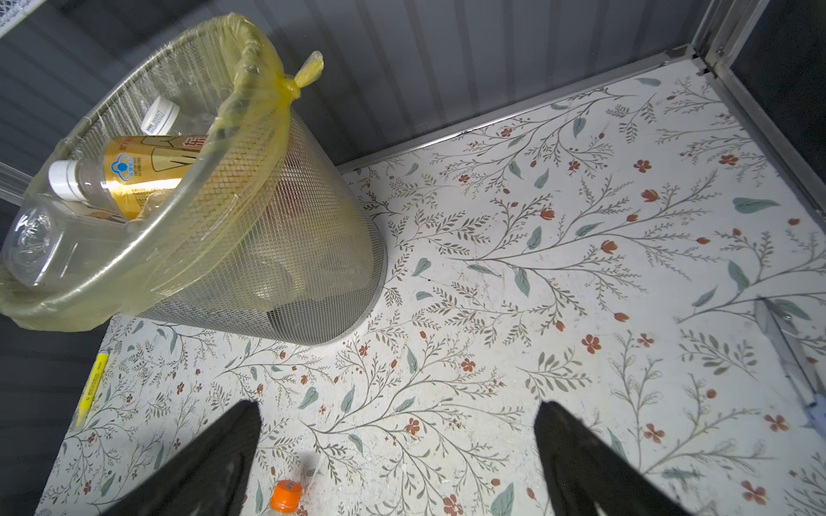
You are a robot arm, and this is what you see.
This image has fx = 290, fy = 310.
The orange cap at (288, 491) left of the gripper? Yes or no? Yes.
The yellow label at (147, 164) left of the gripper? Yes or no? Yes.
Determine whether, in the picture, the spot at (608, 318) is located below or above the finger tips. Above.
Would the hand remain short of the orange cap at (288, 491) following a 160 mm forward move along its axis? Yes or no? No.
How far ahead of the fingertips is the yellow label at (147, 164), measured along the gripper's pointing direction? About 15.7 cm.
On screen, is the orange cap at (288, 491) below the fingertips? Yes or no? Yes.
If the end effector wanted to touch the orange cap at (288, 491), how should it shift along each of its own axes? 12.3 cm to the left, 26.8 cm down, 10.9 cm forward.
